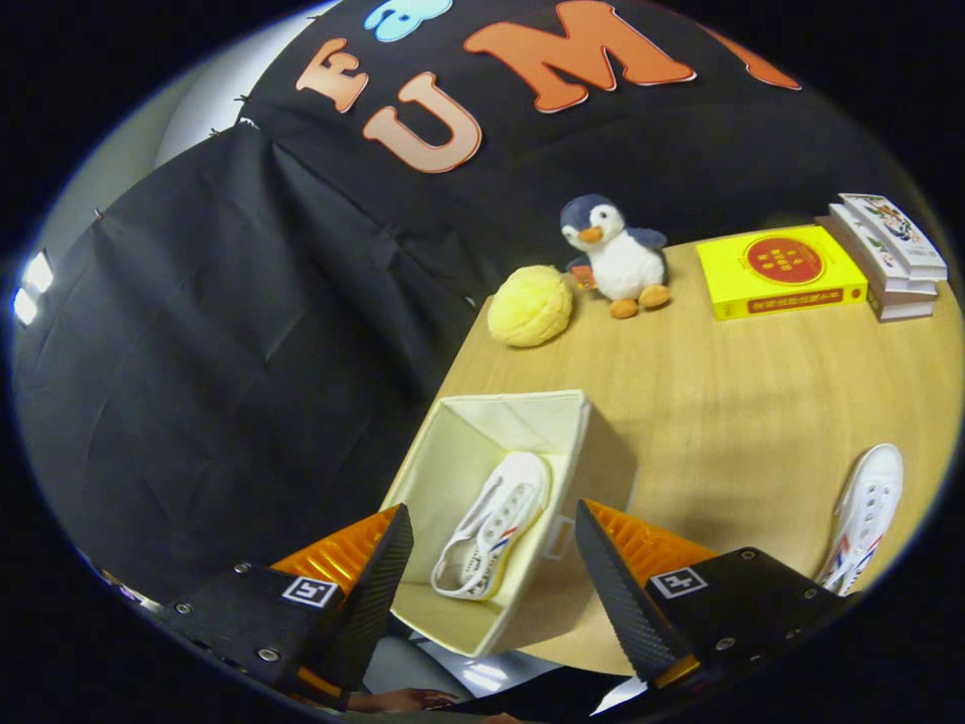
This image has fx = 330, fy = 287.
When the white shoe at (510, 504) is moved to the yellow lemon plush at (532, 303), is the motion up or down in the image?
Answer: Up.
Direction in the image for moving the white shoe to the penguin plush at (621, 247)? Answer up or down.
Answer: Up.
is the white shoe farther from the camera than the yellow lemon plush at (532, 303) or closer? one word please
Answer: Closer.
